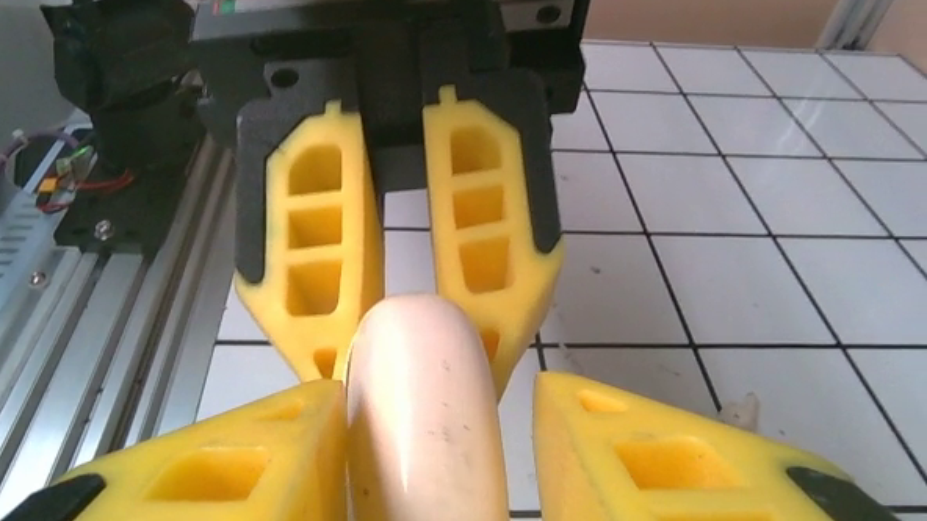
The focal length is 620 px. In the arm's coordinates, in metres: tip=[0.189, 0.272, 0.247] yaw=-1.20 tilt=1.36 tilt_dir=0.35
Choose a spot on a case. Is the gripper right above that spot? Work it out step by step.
Case: pixel (418, 416)
Spot straight below the gripper: (439, 408)
Gap right in the image ~ -0.004 m
Gap up in the image ~ -0.007 m
Image right, in the arm's axes = (cos(yaw), sin(yaw)) = (cos(-1.20), sin(-1.20)) = (0.362, -0.932)
Image up, in the arm's axes = (-sin(yaw), cos(yaw)) = (0.932, 0.362)
Move = gap right * image right + gap up * image up = -0.004 * (0.362, -0.932) + (-0.007) * (0.932, 0.362) = (-0.008, 0.001) m
Goal = tip + move = (0.189, 0.272) + (-0.008, 0.001) = (0.181, 0.273) m
Distance to move = sqrt((-0.008)**2 + 0.001**2) = 0.008 m
Lined up (within 0.02 m)? 0.008 < 0.02, so yes
